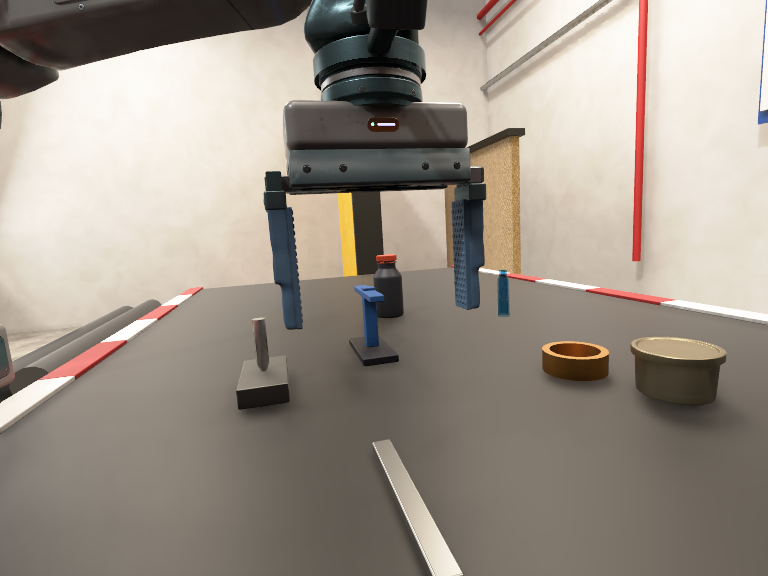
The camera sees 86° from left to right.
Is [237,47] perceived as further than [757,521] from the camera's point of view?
Yes

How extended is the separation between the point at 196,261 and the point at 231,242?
543 millimetres

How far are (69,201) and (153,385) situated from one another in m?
6.13

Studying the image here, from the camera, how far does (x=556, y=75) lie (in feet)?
16.25

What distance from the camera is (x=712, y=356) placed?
16.46 inches

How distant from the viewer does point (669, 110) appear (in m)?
3.61

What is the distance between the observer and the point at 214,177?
18.632 ft

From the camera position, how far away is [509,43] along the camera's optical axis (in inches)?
229.27

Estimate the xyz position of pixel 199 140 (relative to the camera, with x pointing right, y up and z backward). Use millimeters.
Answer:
(-2509, 2006, -5576)

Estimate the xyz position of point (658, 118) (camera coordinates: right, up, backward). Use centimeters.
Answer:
(248.8, 153.6, -371.8)

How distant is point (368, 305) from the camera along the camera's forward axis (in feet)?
2.15

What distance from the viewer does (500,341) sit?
2.289 feet

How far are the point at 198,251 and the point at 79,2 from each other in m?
6.02

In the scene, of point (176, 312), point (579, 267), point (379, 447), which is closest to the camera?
point (379, 447)

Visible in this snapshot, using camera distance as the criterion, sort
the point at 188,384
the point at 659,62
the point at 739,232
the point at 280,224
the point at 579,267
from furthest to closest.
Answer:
1. the point at 579,267
2. the point at 659,62
3. the point at 739,232
4. the point at 188,384
5. the point at 280,224

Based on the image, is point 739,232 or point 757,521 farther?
point 739,232

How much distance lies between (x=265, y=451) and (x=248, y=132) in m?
6.08

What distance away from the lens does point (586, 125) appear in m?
4.56

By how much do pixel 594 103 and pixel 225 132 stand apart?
15.152ft

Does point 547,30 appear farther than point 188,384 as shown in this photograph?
Yes

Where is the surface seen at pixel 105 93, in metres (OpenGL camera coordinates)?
(-3.560, 2.486, -5.242)

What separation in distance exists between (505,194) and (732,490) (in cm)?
377.0

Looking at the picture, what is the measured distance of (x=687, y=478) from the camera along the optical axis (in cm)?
31.1
